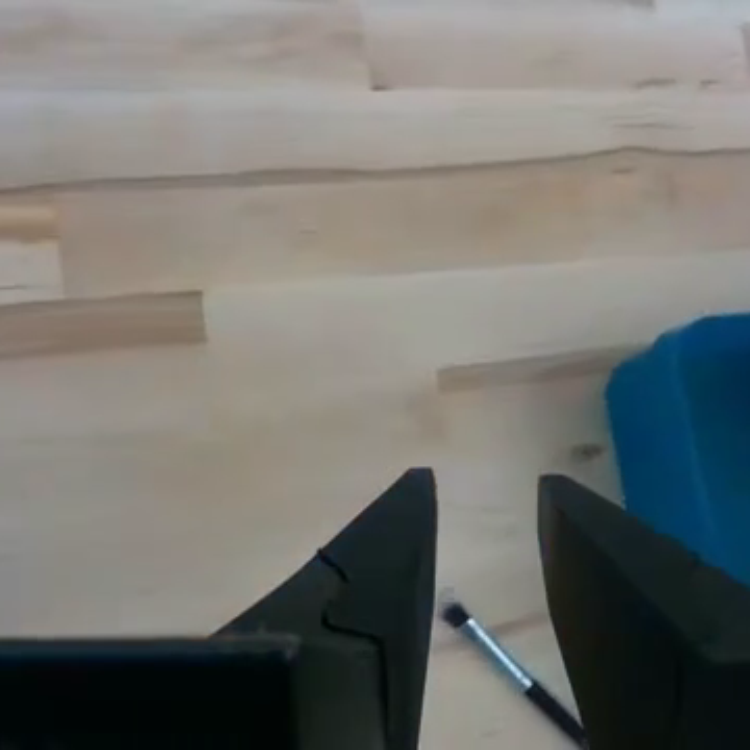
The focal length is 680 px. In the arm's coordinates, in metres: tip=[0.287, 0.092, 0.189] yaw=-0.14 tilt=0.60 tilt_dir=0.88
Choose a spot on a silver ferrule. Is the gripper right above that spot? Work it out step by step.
Silver ferrule: at (473, 632)
Going straight down, the gripper lands at: (304, 490)
Error right in the picture: about 0.073 m
Error up in the picture: about -0.060 m
Picture right, in the arm's axes = (cos(yaw), sin(yaw)) = (cos(-0.14), sin(-0.14)) = (0.990, -0.140)
Picture up, in the arm's axes = (-sin(yaw), cos(yaw)) = (0.140, 0.990)
Move = error right * picture right + error up * picture up = 0.073 * (0.990, -0.140) + (-0.060) * (0.140, 0.990) = (0.064, -0.070) m
Goal = tip + move = (0.287, 0.092) + (0.064, -0.070) = (0.351, 0.022) m
Distance to move = sqrt(0.064^2 + (-0.070)^2) = 0.095 m
Lined up (within 0.02 m)? 0.095 >= 0.02, so no
